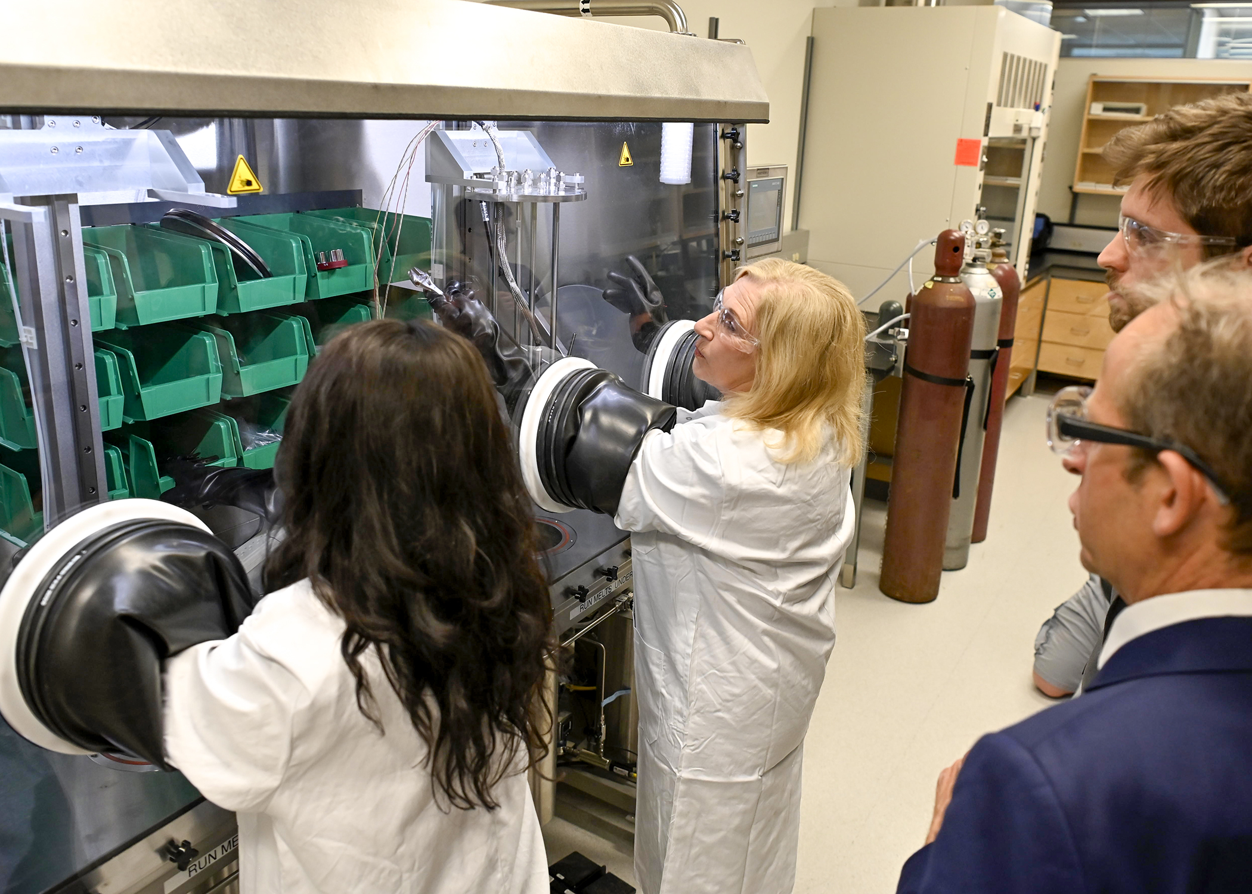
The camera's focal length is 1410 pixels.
the woman with long dark hair located at (x=381, y=641) depth (meters) = 1.98
width across the woman with long dark hair located at (x=381, y=641) (meters) = 0.52
